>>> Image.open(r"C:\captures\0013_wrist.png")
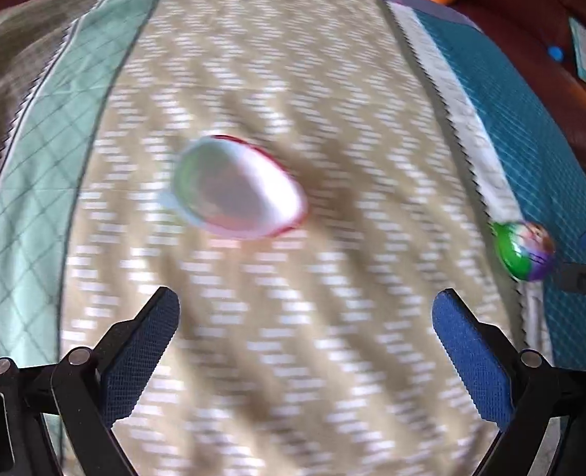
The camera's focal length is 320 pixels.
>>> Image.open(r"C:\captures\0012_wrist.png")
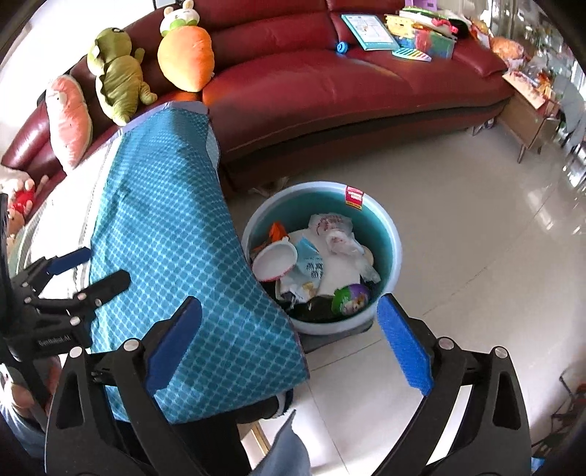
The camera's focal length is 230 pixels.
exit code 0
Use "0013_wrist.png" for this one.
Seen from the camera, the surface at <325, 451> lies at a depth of 5 inches.
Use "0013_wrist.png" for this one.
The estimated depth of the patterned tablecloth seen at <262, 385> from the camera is 6 inches.
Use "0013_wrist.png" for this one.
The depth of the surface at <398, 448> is 5 inches.
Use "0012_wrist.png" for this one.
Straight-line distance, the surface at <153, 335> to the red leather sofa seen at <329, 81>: 28 inches.
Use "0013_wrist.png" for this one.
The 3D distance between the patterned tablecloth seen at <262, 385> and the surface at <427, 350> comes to 4 inches.
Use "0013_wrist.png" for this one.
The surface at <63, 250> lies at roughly 6 inches from the camera.
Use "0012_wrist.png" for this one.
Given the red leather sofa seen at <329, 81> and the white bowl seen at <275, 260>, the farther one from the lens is the red leather sofa.
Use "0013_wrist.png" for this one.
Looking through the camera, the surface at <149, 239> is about 6 inches away.
